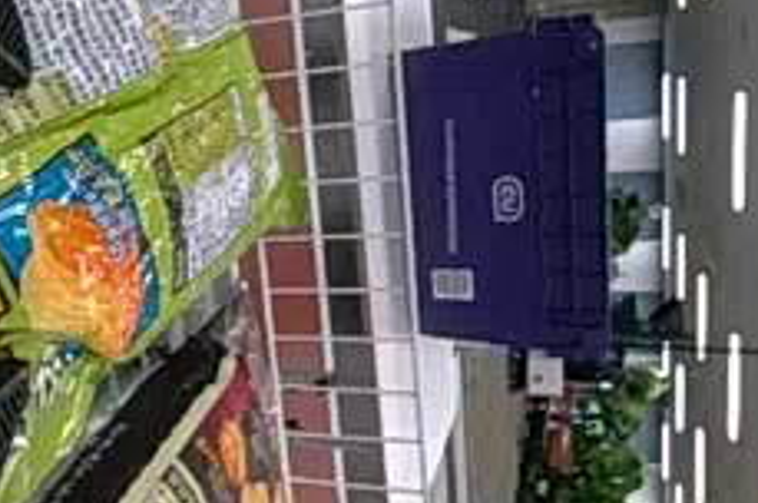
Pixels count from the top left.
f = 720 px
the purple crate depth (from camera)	46.0 inches
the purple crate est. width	11.8 inches
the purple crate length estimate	19.7 inches
